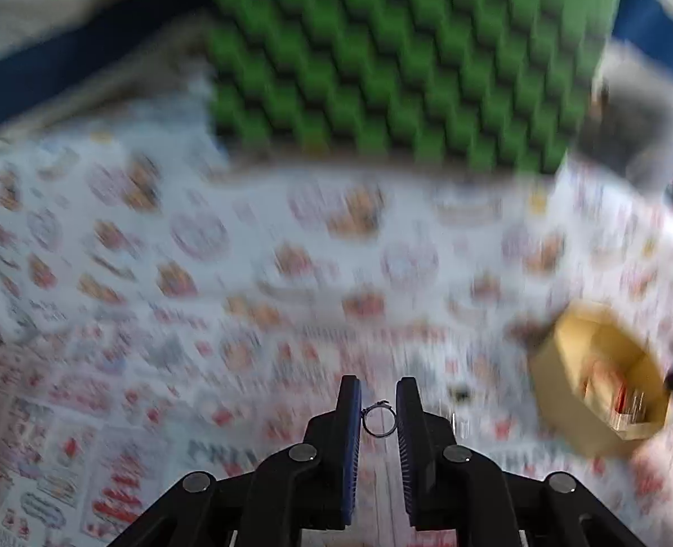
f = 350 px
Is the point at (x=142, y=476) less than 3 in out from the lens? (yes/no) No.
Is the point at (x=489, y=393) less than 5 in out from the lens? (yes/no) No.
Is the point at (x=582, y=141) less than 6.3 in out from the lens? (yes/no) No.
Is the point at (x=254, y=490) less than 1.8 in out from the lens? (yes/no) No.
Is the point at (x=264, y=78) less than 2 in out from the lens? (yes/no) No.
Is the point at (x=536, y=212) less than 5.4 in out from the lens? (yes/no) No.
